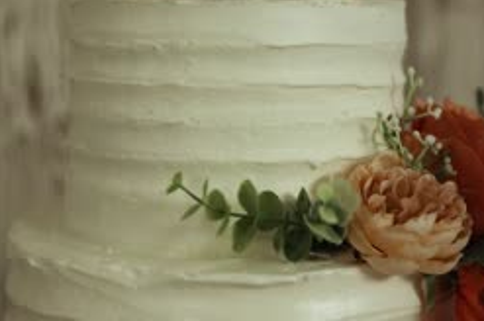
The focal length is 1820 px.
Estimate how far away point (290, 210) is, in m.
0.820
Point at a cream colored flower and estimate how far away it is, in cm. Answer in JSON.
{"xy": [406, 218], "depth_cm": 80.8}
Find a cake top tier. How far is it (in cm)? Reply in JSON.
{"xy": [238, 18], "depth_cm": 82.4}
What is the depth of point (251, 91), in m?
0.825
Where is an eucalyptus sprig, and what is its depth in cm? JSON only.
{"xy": [277, 214], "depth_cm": 80.9}
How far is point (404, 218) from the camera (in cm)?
80.8
